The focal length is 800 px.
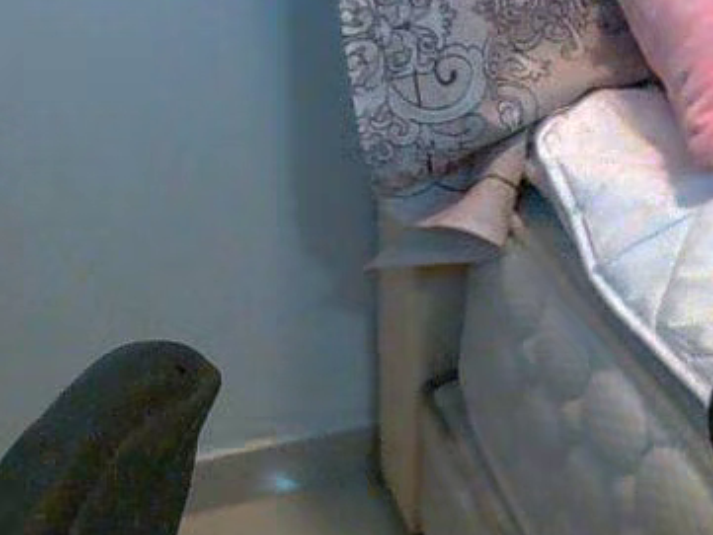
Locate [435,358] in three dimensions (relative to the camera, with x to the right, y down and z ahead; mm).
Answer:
(81, 94, 820)

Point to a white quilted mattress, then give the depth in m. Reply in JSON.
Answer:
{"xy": [640, 362], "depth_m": 0.477}

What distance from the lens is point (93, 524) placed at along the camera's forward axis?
6.8 cm

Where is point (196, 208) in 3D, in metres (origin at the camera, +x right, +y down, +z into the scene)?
(-0.164, -0.059, 0.842)

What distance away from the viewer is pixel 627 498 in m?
0.483

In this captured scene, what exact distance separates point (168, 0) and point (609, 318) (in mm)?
484

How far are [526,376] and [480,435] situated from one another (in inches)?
5.44

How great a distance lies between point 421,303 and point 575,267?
0.264 m

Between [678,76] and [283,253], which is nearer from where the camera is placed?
[678,76]

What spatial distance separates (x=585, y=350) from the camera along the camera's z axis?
53.0 centimetres

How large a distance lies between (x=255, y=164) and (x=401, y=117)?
0.250m

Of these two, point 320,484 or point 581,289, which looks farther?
point 320,484

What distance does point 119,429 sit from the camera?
0.078m

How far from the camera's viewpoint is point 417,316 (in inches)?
31.76

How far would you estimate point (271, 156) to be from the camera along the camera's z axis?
832 mm

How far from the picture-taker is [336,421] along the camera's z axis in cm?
100.7

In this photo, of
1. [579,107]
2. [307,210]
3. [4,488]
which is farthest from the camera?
[307,210]

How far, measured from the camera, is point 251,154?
32.54 inches
